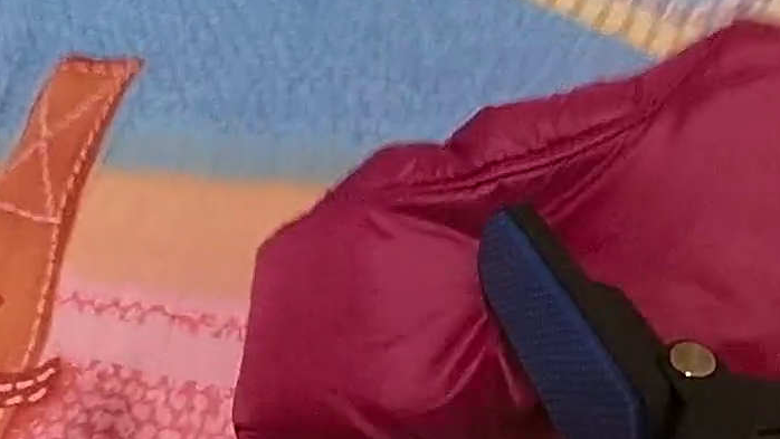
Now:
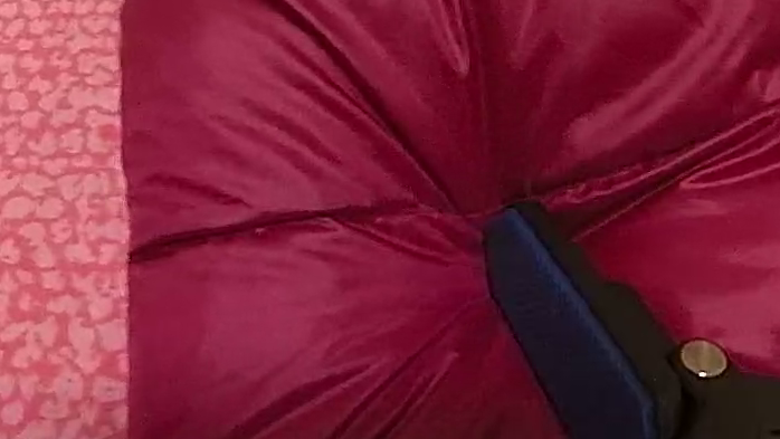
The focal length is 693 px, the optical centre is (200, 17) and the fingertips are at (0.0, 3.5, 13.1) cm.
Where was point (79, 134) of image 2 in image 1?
out of view
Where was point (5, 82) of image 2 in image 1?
out of view
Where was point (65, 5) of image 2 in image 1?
[196, 418]
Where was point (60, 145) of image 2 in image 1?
out of view
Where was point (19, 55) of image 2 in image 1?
out of view
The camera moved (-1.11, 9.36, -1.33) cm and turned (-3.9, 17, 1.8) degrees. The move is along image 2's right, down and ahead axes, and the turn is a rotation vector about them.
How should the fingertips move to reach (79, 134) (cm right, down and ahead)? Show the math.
Match in image 1: out of view, so can't triangulate
Depth ≈ 14.3 cm
Right of the camera = (x − centre x) × depth / focal length = (79 − 200) × 14.3 / 693 = -2.5 cm
Down from the camera = (y − centre y) × depth / focal length = (134 − 17) × 14.3 / 693 = 2.4 cm
Offset = (right, down, depth) − fingertips = (-2.5, 2.4, 14.3) − (0.0, 3.5, 13.1) = (-2.5, -1.1, 1.2) cm
Between the fingers? maybe
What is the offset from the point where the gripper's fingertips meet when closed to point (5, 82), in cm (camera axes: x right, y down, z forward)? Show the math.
Match in image 1: out of view, so can't triangulate
Depth ≈ 15.1 cm
Right of the camera ≈ -4.4 cm
Down from the camera ≈ 1.5 cm
Offset = (right, down, depth) − fingertips = (-4.4, 1.5, 15.1) − (0.0, 3.5, 13.1) = (-4.4, -2.0, 2.0) cm
Between the fingers? no
